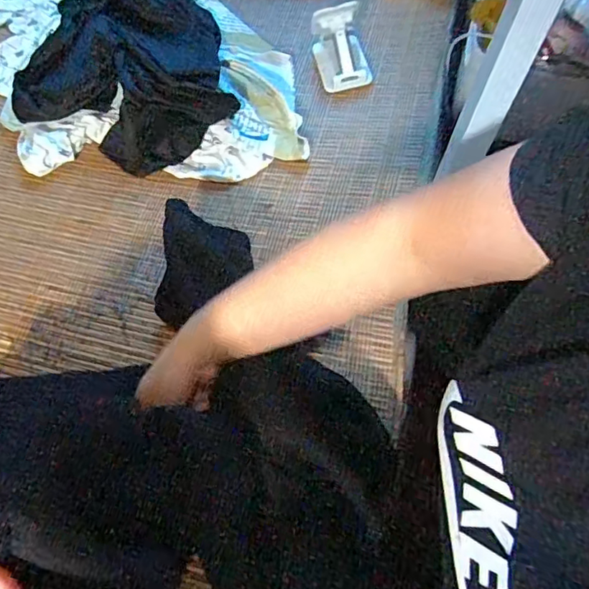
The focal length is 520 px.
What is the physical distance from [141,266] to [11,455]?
251 millimetres

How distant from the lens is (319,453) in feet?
1.73

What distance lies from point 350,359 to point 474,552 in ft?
0.83

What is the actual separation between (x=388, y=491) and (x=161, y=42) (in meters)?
0.62

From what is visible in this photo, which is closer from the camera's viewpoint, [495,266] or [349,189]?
[495,266]

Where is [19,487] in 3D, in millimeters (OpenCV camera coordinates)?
(-234, 163, 436)

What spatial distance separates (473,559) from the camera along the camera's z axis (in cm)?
32.3

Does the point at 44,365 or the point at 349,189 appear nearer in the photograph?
the point at 44,365

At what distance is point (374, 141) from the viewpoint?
66.7 centimetres

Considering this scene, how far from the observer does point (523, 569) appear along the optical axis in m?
0.30

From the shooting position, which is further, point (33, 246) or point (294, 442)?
point (33, 246)

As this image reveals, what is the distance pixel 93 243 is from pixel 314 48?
1.403 ft

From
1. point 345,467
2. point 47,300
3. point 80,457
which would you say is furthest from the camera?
point 47,300

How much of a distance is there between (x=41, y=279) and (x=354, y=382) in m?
0.38

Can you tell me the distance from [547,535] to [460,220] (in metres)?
0.18

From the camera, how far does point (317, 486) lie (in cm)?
51.8

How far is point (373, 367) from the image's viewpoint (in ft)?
1.84

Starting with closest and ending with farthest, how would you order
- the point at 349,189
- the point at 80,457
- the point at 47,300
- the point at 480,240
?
1. the point at 480,240
2. the point at 80,457
3. the point at 47,300
4. the point at 349,189

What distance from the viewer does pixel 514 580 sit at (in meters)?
0.30

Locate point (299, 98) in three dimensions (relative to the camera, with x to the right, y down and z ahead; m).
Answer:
(0.007, -0.273, 0.699)

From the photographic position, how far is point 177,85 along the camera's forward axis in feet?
2.09

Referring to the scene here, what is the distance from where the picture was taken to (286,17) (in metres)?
0.78

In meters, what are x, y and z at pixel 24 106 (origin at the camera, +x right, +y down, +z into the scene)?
(-0.380, -0.264, 0.659)
